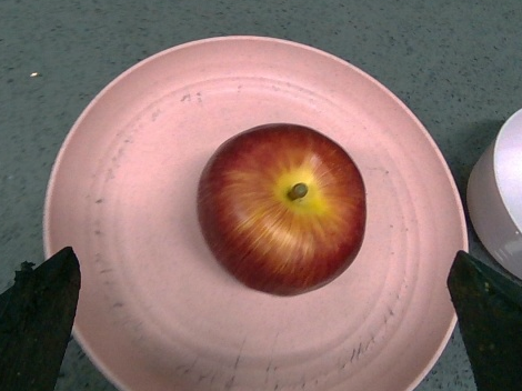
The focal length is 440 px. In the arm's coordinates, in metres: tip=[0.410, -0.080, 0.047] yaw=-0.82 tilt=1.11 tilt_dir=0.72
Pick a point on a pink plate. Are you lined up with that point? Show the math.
Pink plate: at (233, 362)
Spot straight below the gripper: (217, 376)
Offset right in the picture ≈ 0.008 m
Offset up in the picture ≈ 0.007 m
Picture right, in the arm's axes = (cos(yaw), sin(yaw)) = (cos(-0.82), sin(-0.82)) = (0.682, -0.731)
Picture up, in the arm's axes = (-sin(yaw), cos(yaw)) = (0.731, 0.682)
Move = offset right * picture right + offset up * picture up = 0.008 * (0.682, -0.731) + 0.007 * (0.731, 0.682) = (0.011, -0.001) m
Target = tip + move = (0.410, -0.080) + (0.011, -0.001) = (0.421, -0.081) m
Length of the move = sqrt(0.011^2 + (-0.001)^2) = 0.011 m
Lined up (within 0.02 m)? 0.011 < 0.02, so yes
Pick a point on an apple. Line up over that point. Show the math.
Apple: at (280, 189)
Spot straight below the gripper: (217, 376)
Offset right in the picture ≈ 0.019 m
Offset up in the picture ≈ 0.060 m
Picture right, in the arm's axes = (cos(yaw), sin(yaw)) = (cos(-0.82), sin(-0.82)) = (0.682, -0.731)
Picture up, in the arm's axes = (-sin(yaw), cos(yaw)) = (0.731, 0.682)
Move = offset right * picture right + offset up * picture up = 0.019 * (0.682, -0.731) + 0.060 * (0.731, 0.682) = (0.057, 0.027) m
Target = tip + move = (0.410, -0.080) + (0.057, 0.027) = (0.467, -0.053) m
Length of the move = sqrt(0.057^2 + 0.027^2) = 0.063 m
Lined up before moving (within 0.02 m)? 0.063 >= 0.02, so no
